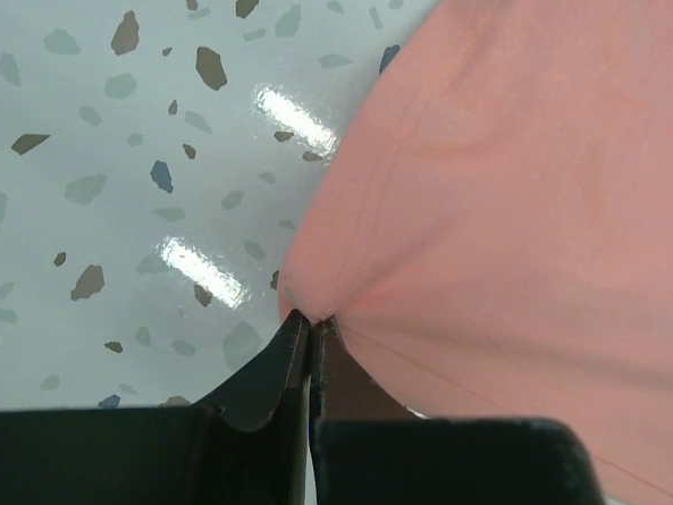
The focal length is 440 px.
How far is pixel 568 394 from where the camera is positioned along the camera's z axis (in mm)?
203

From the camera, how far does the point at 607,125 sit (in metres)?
0.201

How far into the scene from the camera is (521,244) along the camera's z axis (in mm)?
200

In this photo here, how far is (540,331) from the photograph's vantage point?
0.658ft

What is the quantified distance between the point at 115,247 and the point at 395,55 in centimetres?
16.2

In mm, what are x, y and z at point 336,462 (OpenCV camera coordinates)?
(0, 15, 32)

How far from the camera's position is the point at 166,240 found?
211mm

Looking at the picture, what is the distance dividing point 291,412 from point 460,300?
0.449 ft

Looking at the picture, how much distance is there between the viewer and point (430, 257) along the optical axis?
198 millimetres

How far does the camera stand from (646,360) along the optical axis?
0.203 meters

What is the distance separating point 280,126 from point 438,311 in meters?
0.112

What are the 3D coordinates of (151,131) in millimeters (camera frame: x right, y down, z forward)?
(-88, -57, 208)

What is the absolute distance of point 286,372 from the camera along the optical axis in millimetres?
92

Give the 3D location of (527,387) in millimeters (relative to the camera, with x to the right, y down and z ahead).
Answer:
(88, 62, 203)

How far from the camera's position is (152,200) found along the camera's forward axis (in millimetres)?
210

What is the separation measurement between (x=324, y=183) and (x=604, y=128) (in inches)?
5.17

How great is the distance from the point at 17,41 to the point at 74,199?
78 mm

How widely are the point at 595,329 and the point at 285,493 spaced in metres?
0.185
